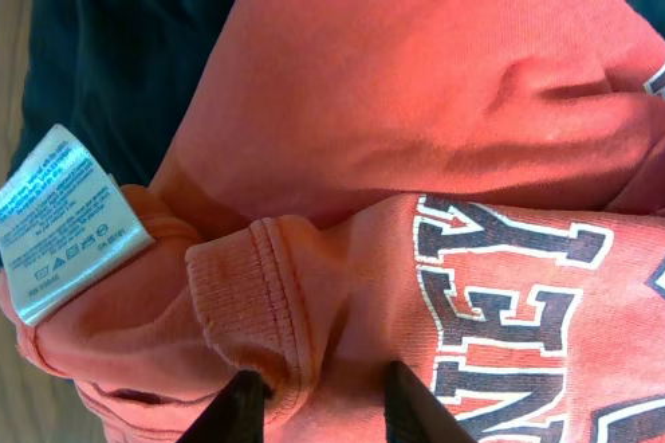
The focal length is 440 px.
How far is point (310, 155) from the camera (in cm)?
11.0
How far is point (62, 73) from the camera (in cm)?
18.7
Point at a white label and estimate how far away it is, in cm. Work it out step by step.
Pixel: (67, 230)
Edge pixels: (1, 255), (110, 179)
Span in pixels = sqrt((110 - 1)^2 + (255 - 179)^2) = 133 px
Physical span ≈ 3.2 cm
Distance = focal length * physical span / span in pixels = 440 * 3.2 / 133 = 10.6 cm
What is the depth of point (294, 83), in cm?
10.7
